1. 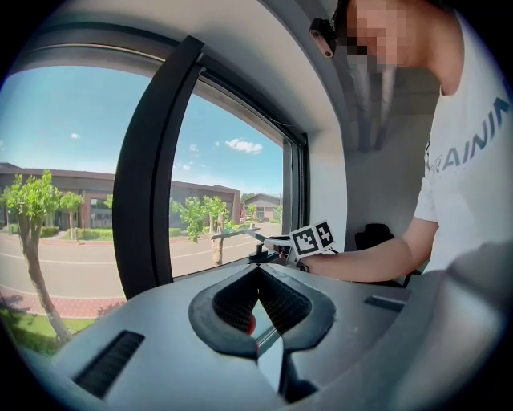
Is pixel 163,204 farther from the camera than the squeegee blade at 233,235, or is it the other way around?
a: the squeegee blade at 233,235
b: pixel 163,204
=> a
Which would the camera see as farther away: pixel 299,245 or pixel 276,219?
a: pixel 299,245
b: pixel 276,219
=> b
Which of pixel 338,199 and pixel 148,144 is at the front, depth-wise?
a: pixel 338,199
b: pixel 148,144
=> b
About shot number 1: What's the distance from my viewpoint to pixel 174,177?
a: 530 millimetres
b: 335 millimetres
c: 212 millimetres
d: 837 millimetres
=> b
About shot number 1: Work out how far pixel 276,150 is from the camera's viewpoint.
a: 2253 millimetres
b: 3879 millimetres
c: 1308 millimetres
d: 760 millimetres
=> d
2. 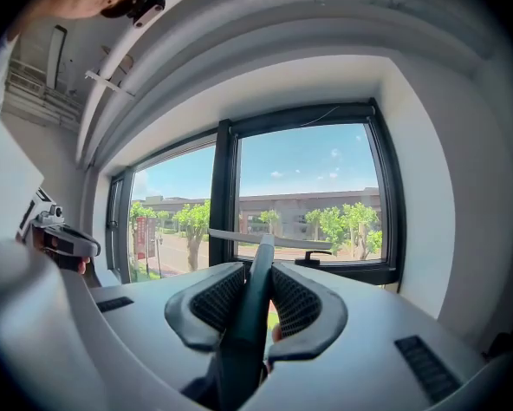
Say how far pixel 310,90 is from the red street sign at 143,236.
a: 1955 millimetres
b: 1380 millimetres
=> a
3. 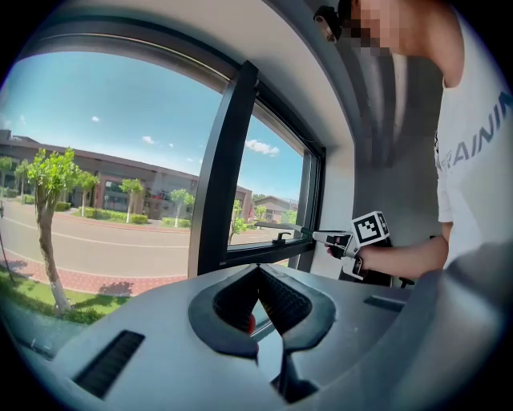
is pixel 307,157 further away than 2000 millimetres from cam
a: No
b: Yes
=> a
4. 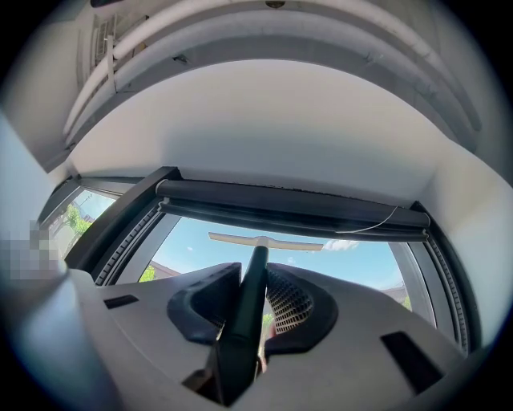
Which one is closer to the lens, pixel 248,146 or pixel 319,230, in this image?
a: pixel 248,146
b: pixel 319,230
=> b
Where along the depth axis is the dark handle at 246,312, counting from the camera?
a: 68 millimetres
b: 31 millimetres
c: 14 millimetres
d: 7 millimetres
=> a
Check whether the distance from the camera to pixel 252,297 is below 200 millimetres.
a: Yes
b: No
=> a
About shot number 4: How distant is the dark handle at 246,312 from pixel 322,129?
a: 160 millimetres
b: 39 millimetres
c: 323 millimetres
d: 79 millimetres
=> c
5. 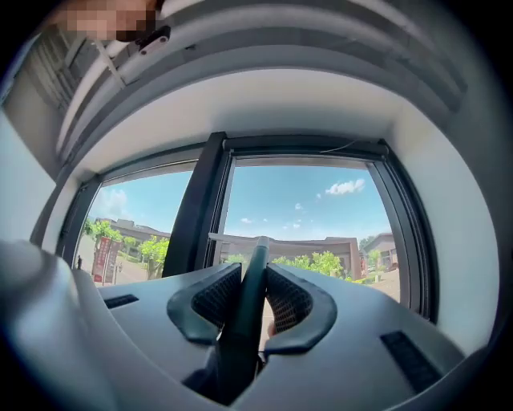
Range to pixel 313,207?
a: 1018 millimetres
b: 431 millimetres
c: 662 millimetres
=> b
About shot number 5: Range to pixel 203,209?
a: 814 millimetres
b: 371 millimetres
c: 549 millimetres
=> b
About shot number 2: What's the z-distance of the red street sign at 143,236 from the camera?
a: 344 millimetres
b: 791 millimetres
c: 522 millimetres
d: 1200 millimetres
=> d
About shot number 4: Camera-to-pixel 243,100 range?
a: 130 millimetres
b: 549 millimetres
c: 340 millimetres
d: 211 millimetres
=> d
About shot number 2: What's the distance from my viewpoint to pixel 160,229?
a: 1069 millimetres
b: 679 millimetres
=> a
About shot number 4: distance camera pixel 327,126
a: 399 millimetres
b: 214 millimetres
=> b
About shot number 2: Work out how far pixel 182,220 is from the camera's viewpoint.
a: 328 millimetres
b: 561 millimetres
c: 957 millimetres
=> c
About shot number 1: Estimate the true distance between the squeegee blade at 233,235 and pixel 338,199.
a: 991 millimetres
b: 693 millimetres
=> b
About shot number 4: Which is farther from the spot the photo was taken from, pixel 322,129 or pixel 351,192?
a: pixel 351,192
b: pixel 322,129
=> a
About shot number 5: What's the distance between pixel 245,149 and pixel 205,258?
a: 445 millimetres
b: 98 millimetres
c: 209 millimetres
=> a
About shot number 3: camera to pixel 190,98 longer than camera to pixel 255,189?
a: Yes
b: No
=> b
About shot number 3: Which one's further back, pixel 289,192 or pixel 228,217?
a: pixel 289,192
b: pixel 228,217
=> a
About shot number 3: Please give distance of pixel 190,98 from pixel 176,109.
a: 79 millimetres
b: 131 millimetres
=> a
